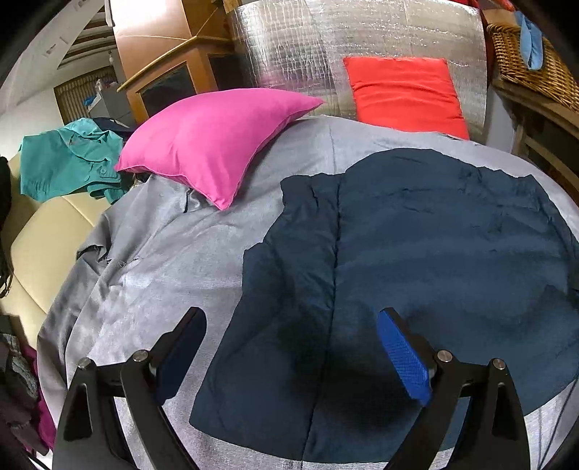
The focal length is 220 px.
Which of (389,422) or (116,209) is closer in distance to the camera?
(389,422)

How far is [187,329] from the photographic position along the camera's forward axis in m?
0.09

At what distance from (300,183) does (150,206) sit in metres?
0.35

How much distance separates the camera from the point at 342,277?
170 mm

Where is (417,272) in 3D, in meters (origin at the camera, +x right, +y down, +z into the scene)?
(0.101, 0.019, 0.155)

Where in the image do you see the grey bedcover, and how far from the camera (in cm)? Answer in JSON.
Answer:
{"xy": [174, 268], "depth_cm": 29.4}

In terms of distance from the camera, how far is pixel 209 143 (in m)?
0.32

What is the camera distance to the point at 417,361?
66 millimetres

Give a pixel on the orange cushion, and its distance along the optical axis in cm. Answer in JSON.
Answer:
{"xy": [404, 94], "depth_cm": 51.2}

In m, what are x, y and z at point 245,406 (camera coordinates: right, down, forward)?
(-0.026, 0.093, 0.105)

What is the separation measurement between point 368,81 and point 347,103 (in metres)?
0.17

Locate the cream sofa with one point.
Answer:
[40,246]

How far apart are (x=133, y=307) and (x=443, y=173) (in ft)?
1.44

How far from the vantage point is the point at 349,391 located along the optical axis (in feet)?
0.34

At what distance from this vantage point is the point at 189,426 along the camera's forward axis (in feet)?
0.45

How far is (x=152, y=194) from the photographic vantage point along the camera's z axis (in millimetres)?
418

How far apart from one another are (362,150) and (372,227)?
30.0 centimetres

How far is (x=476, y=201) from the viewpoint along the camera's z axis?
166 mm

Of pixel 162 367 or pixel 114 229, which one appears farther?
pixel 114 229

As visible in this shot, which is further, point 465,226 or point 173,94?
point 173,94
